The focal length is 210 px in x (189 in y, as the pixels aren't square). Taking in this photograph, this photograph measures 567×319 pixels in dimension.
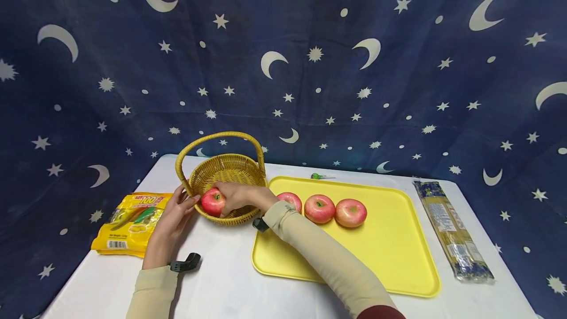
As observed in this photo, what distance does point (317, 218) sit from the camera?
1.703 ft

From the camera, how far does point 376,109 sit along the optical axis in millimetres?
558

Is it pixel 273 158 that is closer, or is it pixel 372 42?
pixel 372 42

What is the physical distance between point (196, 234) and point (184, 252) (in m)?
0.05

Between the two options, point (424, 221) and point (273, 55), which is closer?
point (273, 55)

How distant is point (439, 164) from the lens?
677mm

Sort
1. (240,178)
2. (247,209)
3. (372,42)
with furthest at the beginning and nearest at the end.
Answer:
1. (240,178)
2. (247,209)
3. (372,42)

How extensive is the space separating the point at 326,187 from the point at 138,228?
491 millimetres

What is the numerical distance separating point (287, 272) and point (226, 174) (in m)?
0.36

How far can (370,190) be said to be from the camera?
63.5 centimetres

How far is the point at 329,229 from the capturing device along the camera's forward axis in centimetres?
55.1

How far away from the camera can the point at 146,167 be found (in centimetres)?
66.1

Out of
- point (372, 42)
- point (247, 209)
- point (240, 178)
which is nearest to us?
point (372, 42)

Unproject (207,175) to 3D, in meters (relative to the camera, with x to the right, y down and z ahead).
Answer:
(-0.233, 0.055, 0.644)

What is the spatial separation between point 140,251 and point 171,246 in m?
0.07

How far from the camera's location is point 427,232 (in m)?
0.55

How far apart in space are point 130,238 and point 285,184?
1.298 ft

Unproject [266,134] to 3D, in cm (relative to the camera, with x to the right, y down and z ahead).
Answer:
(-4.7, -8.9, 64.9)

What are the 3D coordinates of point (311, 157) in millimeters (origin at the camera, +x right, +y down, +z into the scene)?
(99, -10, 701)

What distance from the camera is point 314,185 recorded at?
619 mm

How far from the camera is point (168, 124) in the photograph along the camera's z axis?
63.3 centimetres

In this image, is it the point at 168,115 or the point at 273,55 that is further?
the point at 168,115

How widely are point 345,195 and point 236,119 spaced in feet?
1.33
